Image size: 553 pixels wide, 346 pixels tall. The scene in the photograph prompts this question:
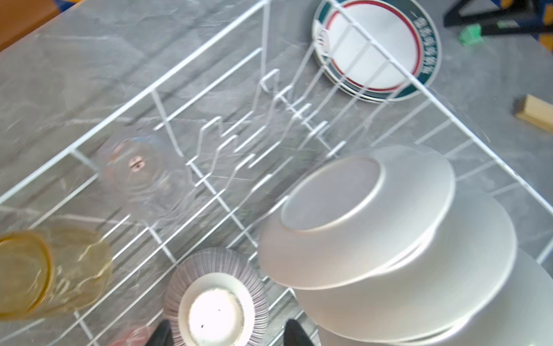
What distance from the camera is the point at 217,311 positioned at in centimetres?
21.7

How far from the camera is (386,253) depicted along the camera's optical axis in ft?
0.607

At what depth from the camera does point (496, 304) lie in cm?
20.8

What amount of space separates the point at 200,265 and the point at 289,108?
0.764 feet

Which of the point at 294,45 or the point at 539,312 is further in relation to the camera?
the point at 294,45

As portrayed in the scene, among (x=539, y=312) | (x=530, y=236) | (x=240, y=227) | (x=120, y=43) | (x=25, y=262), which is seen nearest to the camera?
(x=25, y=262)

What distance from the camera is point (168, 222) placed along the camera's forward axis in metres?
0.300

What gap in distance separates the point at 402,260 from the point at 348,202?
0.054 metres

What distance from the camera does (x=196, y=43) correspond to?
1.227ft

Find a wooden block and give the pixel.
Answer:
(541, 113)

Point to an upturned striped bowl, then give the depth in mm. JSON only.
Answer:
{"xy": [215, 308], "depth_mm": 217}

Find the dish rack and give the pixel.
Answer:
(152, 90)

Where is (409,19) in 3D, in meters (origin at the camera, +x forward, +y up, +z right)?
(0.437, 0.209, 0.187)

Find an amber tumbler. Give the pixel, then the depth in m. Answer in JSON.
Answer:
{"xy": [27, 273], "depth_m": 0.164}

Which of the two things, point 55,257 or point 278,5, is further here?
point 278,5

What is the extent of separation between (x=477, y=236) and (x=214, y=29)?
0.377m

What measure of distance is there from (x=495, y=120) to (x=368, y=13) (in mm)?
232

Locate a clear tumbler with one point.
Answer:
(143, 175)

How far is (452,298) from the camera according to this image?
18.9 centimetres

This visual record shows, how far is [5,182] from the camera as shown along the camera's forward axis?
268 millimetres

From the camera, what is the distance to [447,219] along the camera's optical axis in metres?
0.227

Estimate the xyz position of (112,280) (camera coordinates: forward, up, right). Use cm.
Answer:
(27.0, -11.7, -19.2)
